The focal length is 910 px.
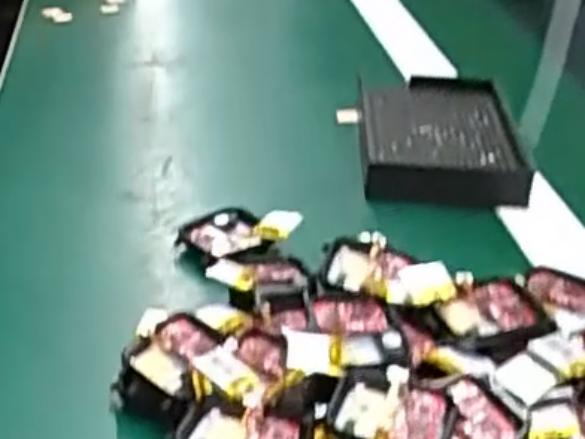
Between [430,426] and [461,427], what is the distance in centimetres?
1.1

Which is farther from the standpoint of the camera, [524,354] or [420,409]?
[524,354]

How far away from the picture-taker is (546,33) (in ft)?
4.590

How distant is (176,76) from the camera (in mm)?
672

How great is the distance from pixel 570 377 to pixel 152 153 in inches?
11.72

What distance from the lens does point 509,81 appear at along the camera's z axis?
5.257ft

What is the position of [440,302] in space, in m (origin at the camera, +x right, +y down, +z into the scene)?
(0.062, 0.035, 0.399)

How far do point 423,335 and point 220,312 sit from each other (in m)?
0.087

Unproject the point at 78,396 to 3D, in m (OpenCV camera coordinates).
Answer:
(-0.105, 0.088, 0.438)

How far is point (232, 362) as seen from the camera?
1.147ft

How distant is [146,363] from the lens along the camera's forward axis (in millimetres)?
368

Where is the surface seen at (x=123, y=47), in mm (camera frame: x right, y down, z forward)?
(-138, -141, 730)

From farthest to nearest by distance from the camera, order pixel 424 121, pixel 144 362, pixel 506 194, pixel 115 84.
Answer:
pixel 115 84, pixel 424 121, pixel 506 194, pixel 144 362

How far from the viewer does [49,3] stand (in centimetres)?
81.1

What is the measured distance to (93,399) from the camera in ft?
1.427

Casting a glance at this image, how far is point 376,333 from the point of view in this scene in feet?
1.247

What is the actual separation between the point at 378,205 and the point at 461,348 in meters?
0.166

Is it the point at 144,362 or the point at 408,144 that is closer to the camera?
the point at 144,362

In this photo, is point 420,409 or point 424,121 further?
point 424,121

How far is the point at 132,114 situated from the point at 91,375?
0.243 m

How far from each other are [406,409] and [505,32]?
140.7cm

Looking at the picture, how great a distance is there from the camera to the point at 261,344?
369mm

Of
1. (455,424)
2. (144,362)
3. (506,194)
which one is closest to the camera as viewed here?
(455,424)
